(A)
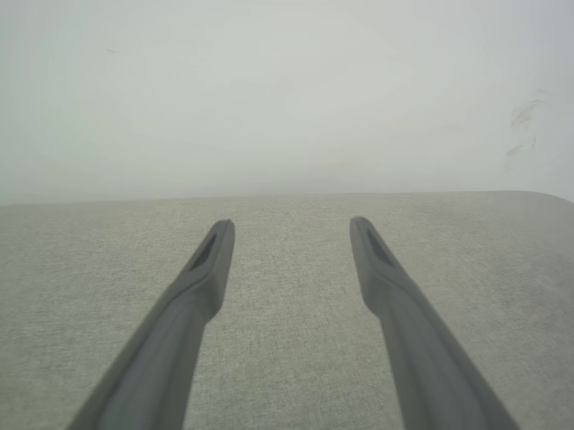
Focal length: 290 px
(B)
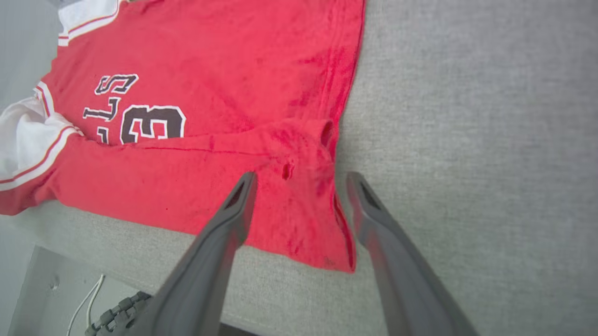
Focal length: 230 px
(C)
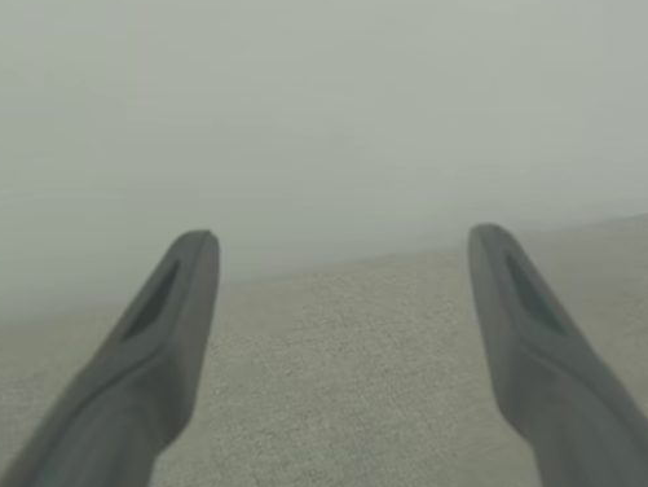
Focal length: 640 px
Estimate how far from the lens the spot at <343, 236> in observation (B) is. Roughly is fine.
around 5 inches
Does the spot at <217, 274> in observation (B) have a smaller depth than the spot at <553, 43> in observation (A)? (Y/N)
Y
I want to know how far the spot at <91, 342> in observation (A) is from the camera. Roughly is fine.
around 8 inches
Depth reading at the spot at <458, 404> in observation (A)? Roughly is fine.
around 2 inches
